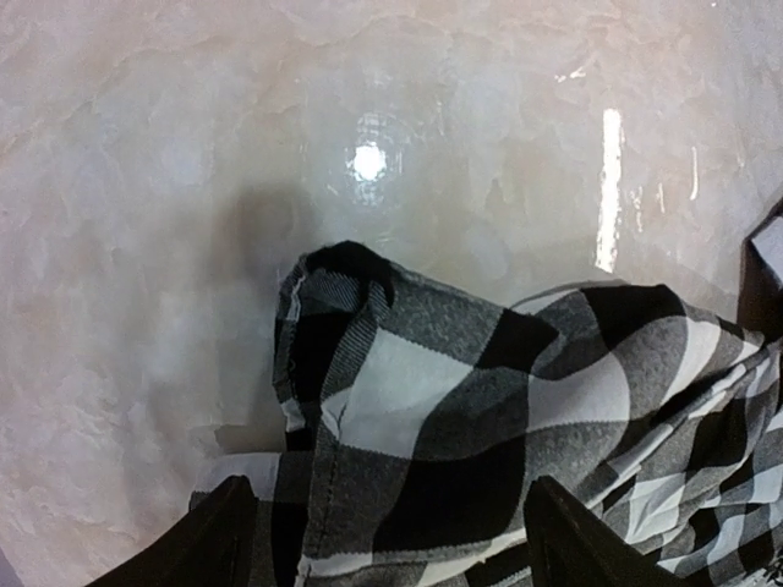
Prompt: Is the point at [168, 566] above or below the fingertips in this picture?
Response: below

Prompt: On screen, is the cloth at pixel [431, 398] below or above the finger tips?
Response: above

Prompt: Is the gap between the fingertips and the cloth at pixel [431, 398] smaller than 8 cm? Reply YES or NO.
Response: YES

